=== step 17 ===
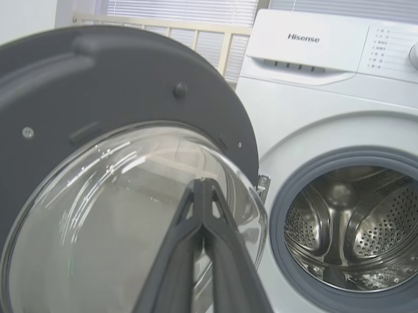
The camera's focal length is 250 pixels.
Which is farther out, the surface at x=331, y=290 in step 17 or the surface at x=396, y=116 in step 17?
surface at x=331, y=290 in step 17

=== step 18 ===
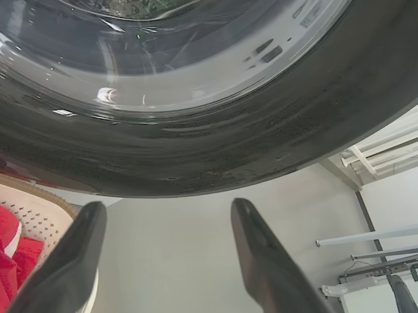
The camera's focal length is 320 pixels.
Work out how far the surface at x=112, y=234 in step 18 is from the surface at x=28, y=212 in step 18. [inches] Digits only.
10.1

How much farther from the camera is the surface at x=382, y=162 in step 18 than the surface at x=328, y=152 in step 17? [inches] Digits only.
71.3

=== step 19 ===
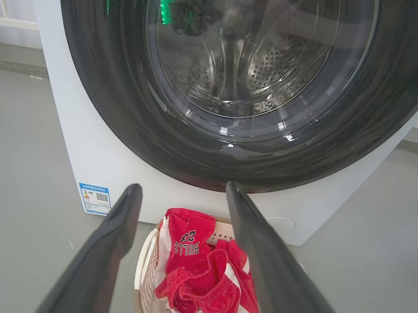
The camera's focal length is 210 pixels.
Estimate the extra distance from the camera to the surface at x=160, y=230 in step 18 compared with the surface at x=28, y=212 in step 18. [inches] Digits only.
14.9

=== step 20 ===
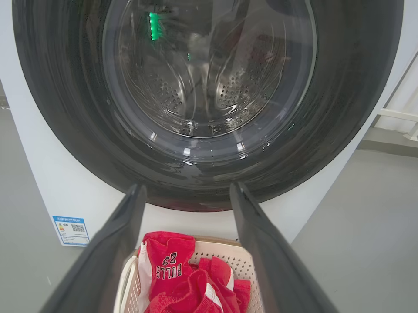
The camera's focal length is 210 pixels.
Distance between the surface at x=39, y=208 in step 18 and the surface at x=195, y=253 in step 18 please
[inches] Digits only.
22.2

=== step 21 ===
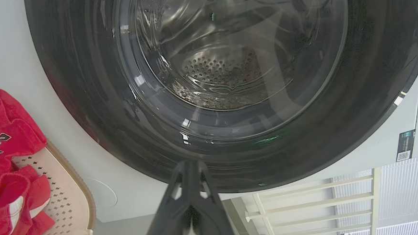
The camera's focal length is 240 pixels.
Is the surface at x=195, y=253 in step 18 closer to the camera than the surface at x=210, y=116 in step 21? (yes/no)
No.

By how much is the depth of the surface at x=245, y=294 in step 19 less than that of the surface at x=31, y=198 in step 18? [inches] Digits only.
2.5

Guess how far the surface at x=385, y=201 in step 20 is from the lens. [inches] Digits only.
40.5

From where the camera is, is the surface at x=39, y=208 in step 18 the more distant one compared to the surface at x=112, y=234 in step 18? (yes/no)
No.

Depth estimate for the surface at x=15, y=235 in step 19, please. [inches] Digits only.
16.3

